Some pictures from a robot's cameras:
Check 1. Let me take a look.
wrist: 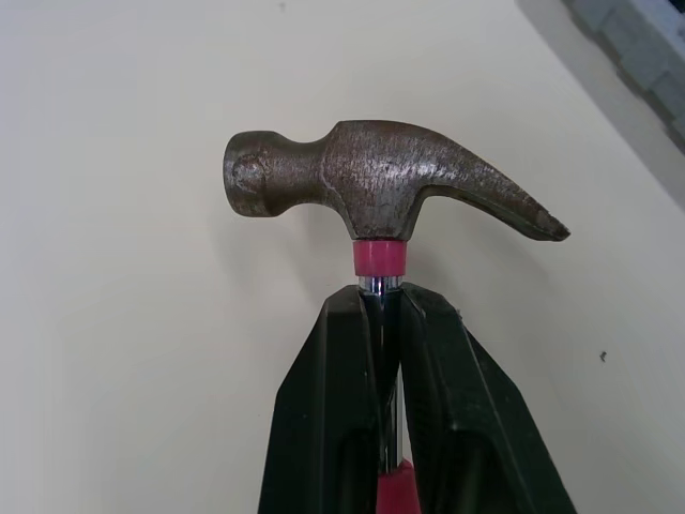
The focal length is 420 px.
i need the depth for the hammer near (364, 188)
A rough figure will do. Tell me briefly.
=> The camera is 9 cm from the hammer near (364, 188).
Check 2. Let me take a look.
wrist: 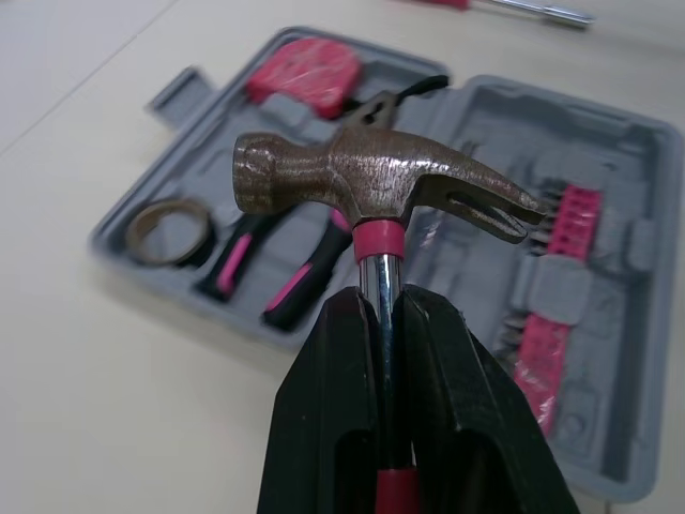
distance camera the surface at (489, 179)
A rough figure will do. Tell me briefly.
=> Around 10 cm.
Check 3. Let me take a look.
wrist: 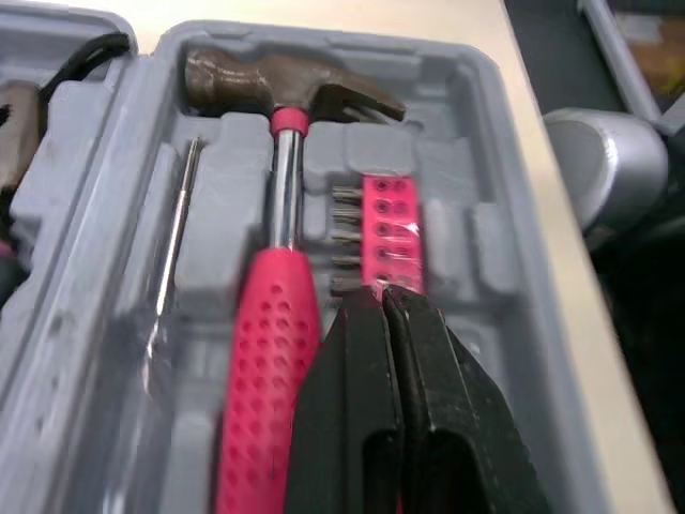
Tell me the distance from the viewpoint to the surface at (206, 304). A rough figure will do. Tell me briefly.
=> Roughly 11 cm from the viewpoint.
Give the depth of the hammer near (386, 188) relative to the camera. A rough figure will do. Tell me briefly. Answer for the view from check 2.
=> Approximately 11 cm.
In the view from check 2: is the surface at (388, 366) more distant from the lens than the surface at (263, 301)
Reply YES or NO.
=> NO
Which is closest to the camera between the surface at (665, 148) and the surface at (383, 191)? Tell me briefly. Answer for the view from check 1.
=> The surface at (383, 191).
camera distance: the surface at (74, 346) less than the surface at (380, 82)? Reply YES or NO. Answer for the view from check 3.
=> YES
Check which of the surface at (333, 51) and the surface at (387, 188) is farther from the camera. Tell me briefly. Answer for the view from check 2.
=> the surface at (333, 51)
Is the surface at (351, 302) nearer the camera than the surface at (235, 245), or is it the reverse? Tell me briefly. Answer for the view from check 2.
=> The surface at (351, 302).
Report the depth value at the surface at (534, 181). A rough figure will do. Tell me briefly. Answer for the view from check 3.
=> It's 16 cm away.
